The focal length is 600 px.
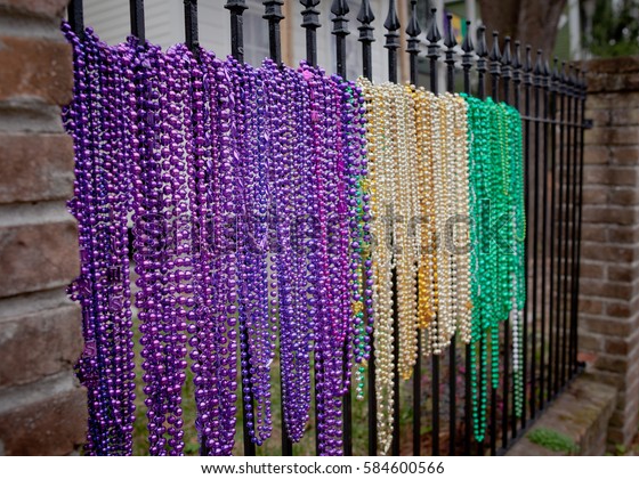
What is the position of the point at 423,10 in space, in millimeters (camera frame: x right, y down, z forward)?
(1930, -4228, 11059)

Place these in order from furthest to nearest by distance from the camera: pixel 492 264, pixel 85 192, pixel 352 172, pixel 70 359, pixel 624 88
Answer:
pixel 624 88
pixel 492 264
pixel 352 172
pixel 85 192
pixel 70 359

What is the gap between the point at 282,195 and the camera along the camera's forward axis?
67.2 inches

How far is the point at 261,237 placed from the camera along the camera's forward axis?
1650mm

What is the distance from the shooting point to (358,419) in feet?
12.9

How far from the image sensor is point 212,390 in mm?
1565

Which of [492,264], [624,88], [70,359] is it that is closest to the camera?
[70,359]

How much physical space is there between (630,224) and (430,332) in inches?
84.4

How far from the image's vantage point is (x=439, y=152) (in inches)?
88.9

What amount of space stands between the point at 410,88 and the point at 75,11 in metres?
1.18

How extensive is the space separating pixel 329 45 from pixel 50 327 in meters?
7.18

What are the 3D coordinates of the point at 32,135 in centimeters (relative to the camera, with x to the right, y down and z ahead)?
(-47, -17, 98)

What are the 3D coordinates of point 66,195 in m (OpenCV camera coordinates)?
(-0.43, -0.08, 1.03)

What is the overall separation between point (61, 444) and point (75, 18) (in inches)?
35.2

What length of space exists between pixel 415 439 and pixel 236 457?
112cm

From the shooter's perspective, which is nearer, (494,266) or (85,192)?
(85,192)

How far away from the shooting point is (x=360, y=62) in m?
8.43

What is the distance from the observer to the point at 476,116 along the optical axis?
2442 mm

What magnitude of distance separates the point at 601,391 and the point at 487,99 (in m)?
2.36

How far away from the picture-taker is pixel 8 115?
0.97m

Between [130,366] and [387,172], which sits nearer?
[130,366]

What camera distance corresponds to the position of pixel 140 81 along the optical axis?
1400mm

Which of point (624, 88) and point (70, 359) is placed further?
point (624, 88)
